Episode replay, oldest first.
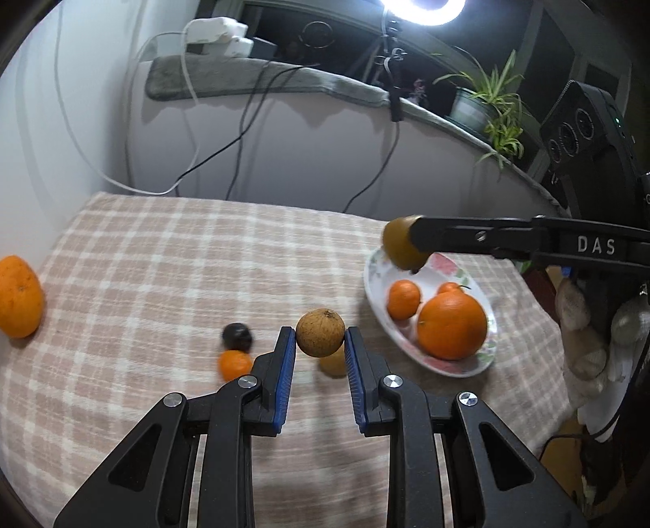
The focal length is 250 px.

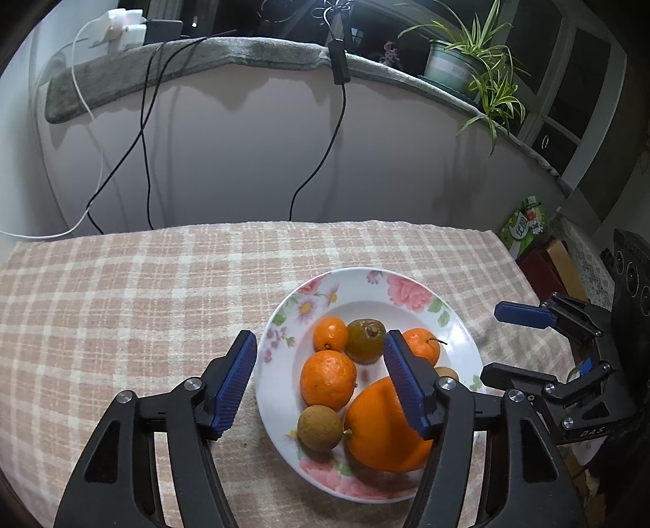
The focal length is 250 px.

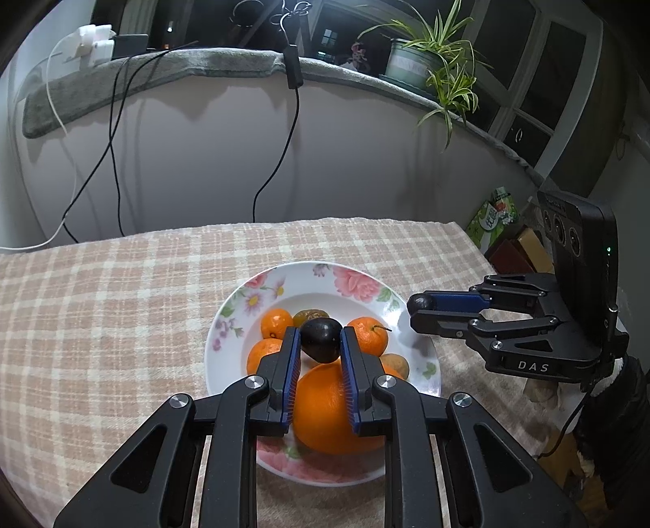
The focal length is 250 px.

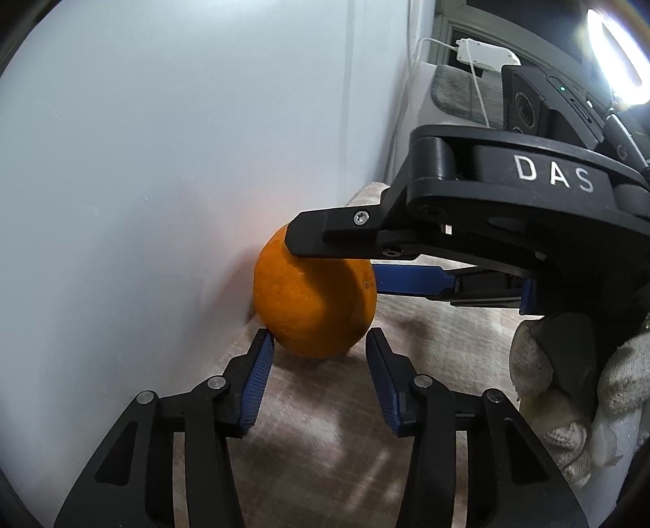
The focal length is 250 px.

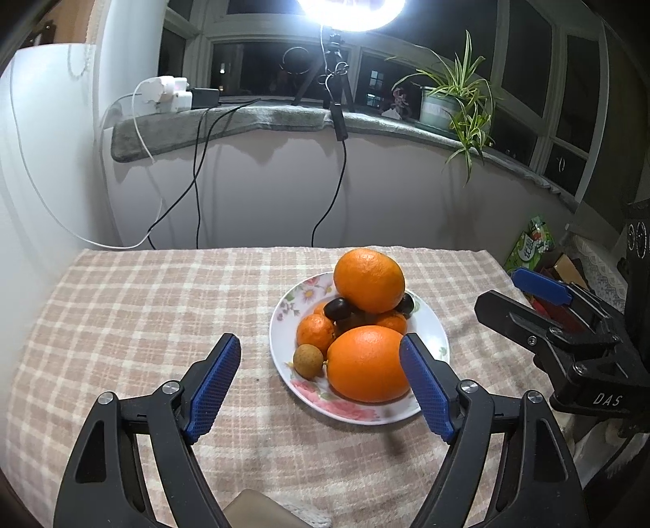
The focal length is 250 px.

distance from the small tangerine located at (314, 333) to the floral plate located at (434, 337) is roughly 129 mm
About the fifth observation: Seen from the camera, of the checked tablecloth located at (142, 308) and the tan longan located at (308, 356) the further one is the checked tablecloth.
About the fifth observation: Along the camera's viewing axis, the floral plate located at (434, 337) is 238 mm out.
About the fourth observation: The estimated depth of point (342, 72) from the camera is 134 mm.
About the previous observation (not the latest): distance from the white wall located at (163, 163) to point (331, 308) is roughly 87 mm
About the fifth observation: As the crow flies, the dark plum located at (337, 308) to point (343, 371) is 66 mm.
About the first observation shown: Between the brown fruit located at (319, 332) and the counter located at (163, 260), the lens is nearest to the brown fruit.
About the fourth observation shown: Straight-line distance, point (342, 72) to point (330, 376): 202 mm.
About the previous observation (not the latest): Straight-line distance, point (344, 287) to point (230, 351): 86 mm.
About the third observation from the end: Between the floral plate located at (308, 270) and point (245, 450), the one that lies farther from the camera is the floral plate located at (308, 270).
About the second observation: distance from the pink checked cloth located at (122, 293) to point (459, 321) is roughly 297 mm
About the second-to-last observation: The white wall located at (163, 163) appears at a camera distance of 62 mm.
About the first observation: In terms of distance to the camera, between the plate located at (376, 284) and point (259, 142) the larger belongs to point (259, 142).
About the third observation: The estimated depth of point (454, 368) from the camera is 217 mm.
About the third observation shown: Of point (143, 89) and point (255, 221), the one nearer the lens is point (143, 89).
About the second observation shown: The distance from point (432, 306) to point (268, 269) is 151 mm.
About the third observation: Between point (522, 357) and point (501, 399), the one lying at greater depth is point (501, 399).
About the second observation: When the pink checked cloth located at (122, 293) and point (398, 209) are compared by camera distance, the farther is point (398, 209).
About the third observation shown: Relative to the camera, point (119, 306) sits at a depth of 168 mm.
